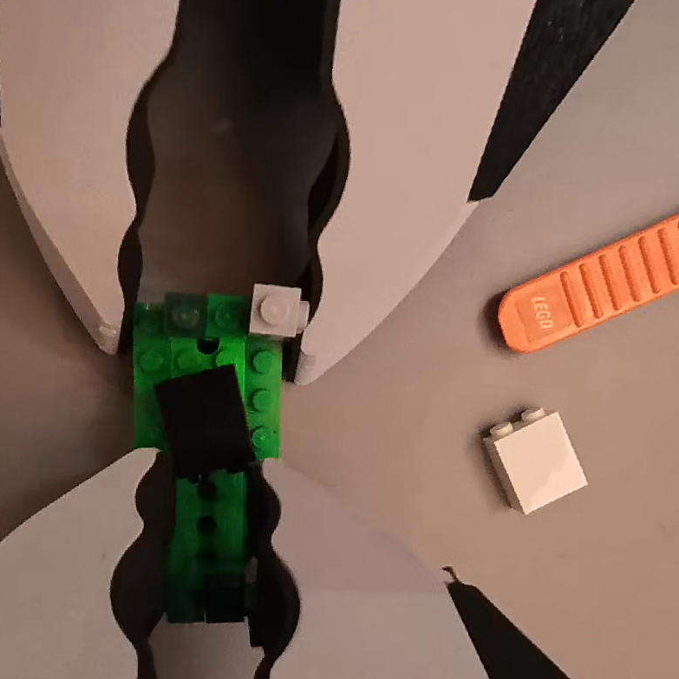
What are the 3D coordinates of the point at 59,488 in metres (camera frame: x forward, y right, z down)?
(0.159, -0.069, 0.036)

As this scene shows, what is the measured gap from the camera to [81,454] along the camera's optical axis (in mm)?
161

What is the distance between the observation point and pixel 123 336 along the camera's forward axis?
15.1 cm

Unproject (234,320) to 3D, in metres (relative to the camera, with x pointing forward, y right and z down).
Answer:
(0.139, -0.021, -0.002)

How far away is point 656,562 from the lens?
0.610 ft

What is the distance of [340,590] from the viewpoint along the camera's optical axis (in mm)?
90

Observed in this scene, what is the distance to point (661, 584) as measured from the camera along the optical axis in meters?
0.186

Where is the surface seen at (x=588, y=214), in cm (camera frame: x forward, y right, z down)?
(18.5, 5.4, -2.4)

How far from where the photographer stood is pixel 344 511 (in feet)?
0.354

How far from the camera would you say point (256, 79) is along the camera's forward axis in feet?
0.565

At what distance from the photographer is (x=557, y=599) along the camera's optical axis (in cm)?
18.1

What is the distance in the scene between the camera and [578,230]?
0.184 metres
